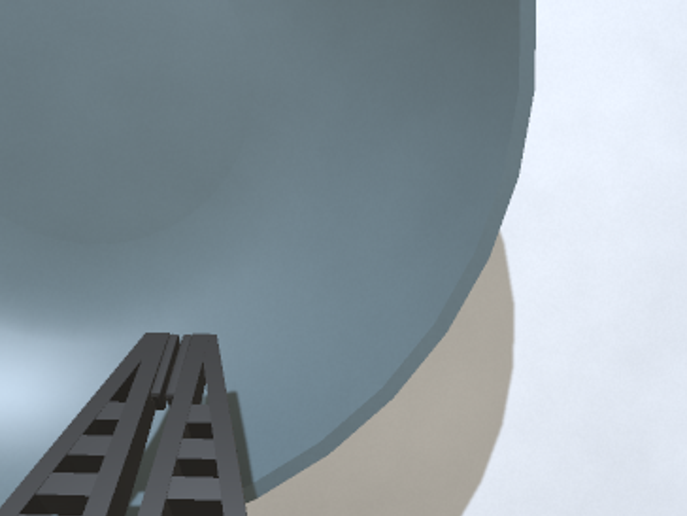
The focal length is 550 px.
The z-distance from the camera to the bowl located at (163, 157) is thirteen centimetres.
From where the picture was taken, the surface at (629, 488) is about sixteen centimetres away.
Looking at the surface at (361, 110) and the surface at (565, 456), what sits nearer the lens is the surface at (361, 110).
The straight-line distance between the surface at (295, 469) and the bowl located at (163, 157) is eight centimetres.
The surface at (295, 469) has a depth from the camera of ten centimetres.
